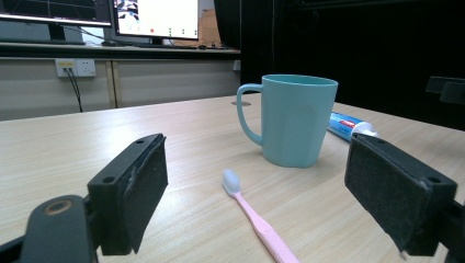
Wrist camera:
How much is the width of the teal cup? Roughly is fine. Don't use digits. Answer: eleven centimetres
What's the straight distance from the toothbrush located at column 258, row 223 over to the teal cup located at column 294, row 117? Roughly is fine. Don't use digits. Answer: twelve centimetres
